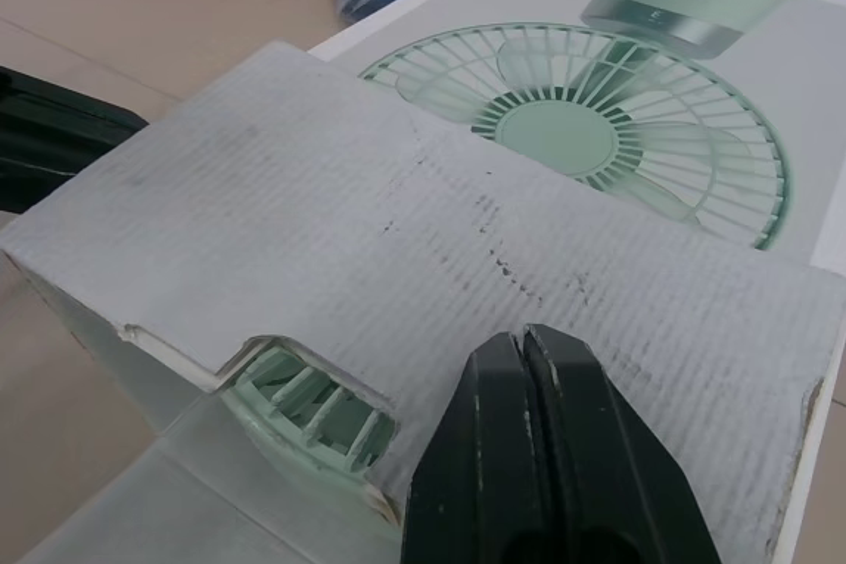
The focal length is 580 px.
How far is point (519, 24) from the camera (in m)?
0.179
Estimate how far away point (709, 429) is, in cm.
9.3
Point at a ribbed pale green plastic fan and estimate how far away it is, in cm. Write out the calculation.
Location: (616, 112)
Endpoints: (442, 34), (787, 190)
Span in the image = √((787 - 442)² + (190 - 34)²) = 379 px
Actual span ≈ 10.6 cm
Distance from the camera = focal length × actual span / span in the image = 580 × 10.6 / 379 = 16.2 cm
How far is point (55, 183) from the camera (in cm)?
13.7
